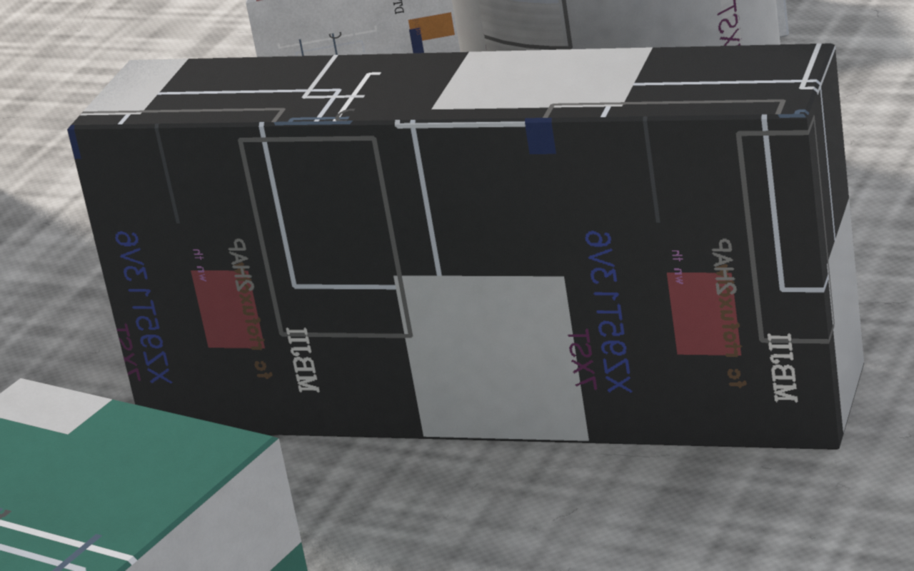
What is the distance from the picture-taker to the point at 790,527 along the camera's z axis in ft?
1.934

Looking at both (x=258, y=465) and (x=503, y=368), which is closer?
(x=258, y=465)

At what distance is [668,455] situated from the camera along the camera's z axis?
2.047 feet

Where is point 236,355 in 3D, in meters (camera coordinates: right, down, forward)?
(-0.055, 0.017, 0.650)

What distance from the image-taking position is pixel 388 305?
2.064 feet

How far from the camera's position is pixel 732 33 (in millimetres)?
685

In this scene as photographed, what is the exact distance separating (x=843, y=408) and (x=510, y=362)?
81 millimetres

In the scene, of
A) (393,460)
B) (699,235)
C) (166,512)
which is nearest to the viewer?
(166,512)

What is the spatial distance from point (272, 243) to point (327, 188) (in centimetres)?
2.3

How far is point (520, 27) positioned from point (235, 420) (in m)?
0.127

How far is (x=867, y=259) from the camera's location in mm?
693

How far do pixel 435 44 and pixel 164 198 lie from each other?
0.205m

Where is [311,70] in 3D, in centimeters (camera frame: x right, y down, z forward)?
(-3.6, -5.3, 63.7)

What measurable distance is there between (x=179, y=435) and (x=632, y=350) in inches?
5.38

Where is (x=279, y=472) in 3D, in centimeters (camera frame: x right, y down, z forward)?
(-3.5, 3.7, 51.8)

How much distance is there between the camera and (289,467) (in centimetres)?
64.5

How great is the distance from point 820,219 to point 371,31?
260mm

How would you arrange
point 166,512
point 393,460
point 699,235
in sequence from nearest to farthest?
point 166,512 → point 699,235 → point 393,460

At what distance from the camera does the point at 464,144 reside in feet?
1.970

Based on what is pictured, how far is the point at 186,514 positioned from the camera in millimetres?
495

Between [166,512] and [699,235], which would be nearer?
[166,512]

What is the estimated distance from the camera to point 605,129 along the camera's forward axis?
1.929ft
